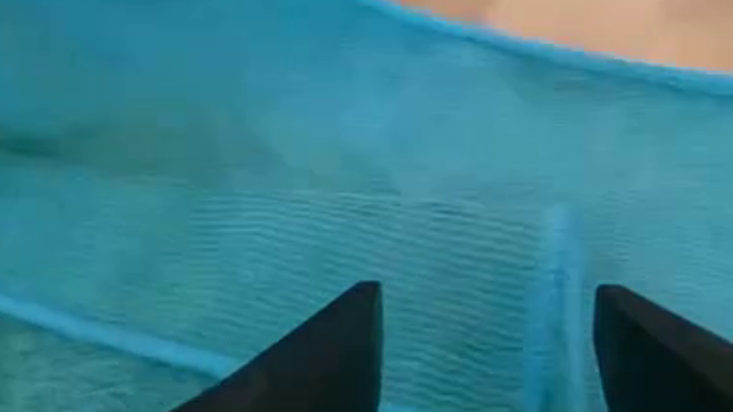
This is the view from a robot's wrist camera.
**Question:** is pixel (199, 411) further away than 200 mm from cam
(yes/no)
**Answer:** no

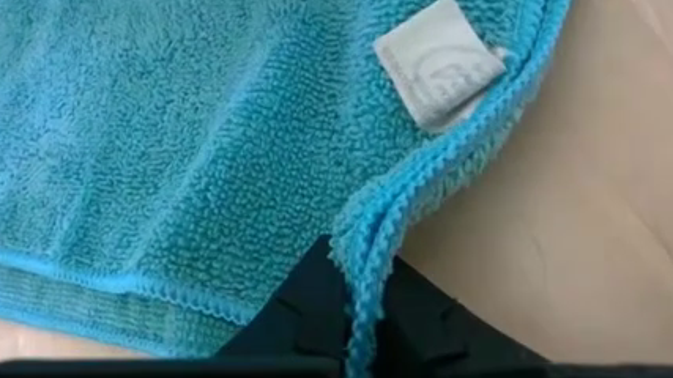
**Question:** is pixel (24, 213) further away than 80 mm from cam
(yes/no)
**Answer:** yes

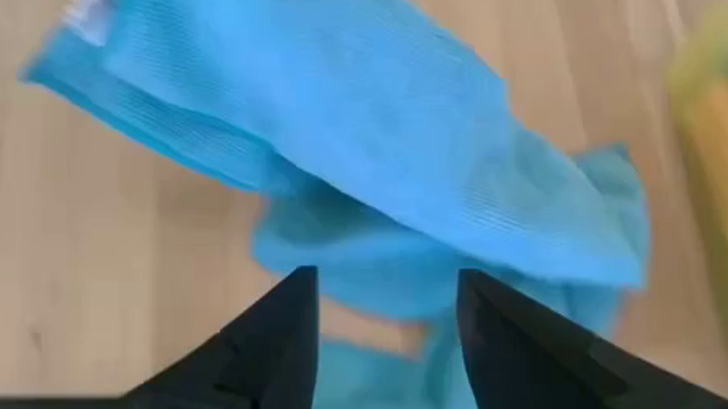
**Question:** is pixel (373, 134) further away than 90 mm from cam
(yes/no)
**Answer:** yes

